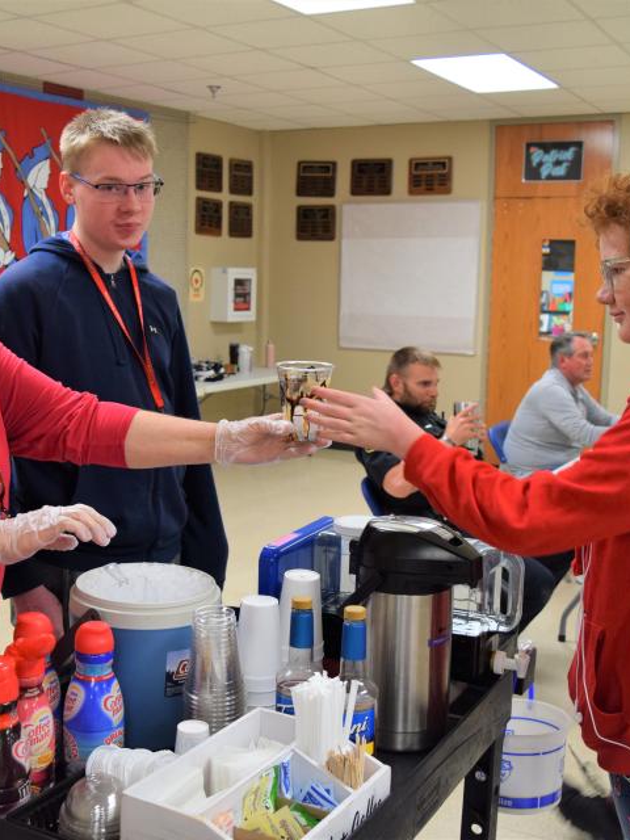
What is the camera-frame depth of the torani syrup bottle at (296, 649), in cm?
156.4
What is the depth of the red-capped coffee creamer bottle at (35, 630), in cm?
137.4
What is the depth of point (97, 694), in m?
1.387
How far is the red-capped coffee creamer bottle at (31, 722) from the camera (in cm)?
134.6
